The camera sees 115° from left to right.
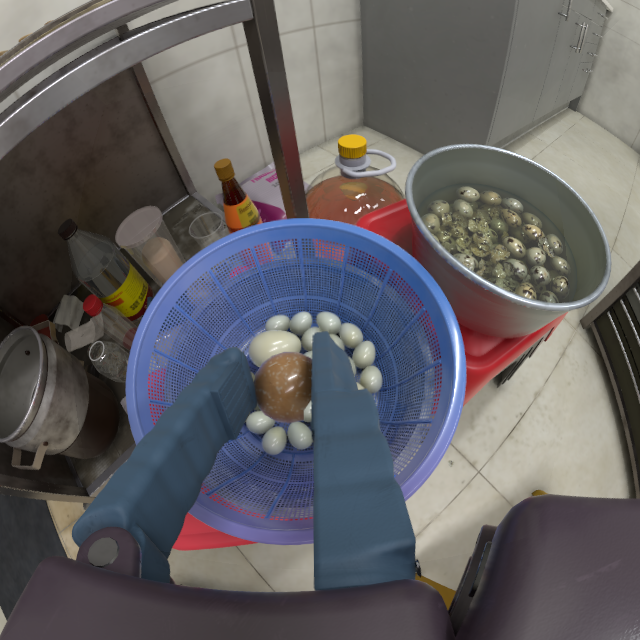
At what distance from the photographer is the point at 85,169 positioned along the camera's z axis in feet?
1.986

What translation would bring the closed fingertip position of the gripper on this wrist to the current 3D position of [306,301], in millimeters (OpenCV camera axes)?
(-13, -46, 169)

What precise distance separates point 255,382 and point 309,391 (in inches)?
1.33

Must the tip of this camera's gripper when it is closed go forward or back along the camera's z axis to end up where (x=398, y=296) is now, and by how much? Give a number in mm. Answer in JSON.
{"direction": "forward", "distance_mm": 115}

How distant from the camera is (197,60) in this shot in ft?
2.089

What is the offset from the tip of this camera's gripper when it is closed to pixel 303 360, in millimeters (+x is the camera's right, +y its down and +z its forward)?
(-8, 0, -5)

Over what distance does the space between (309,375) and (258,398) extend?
3.4 cm

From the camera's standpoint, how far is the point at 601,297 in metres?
0.735

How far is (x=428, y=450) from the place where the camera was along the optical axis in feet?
0.650

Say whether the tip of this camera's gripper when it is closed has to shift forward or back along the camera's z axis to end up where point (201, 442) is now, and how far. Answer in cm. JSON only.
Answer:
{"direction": "back", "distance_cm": 6.6}

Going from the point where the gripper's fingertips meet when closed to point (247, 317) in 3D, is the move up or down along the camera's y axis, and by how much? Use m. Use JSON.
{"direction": "up", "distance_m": 0.027}

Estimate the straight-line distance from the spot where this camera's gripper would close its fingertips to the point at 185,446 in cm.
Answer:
9.7

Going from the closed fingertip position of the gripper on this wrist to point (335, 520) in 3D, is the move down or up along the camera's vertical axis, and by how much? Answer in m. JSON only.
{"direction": "down", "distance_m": 0.021}

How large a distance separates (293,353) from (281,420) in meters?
0.042

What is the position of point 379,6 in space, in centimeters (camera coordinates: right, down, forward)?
(20.6, -108.3, 70.1)

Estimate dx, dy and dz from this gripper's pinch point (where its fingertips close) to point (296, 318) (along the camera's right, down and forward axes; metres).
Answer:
(-0.023, -0.026, 0.152)

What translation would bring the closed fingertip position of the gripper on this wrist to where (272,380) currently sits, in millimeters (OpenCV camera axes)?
(-25, 10, -16)

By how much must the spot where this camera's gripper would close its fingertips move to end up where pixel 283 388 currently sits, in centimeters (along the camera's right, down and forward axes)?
(-1.8, 1.4, -1.8)

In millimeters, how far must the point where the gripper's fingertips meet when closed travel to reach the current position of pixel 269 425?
142

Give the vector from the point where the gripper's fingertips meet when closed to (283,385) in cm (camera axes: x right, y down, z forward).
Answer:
(-1.8, 1.2, -1.8)
